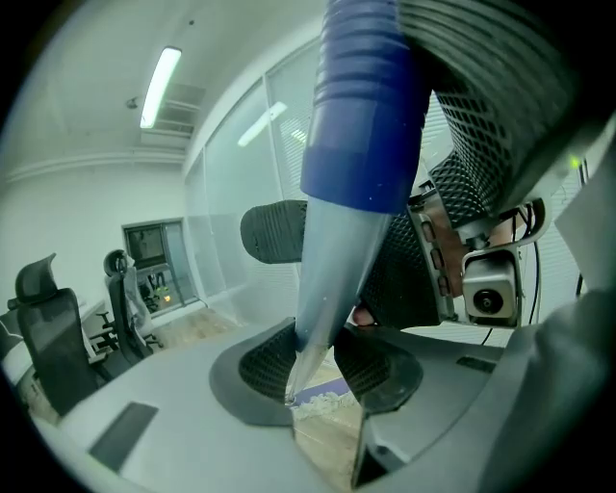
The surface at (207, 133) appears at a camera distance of 135 cm.
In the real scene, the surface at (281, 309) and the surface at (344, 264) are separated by 115 cm, point to point.
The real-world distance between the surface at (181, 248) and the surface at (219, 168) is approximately 233 cm.
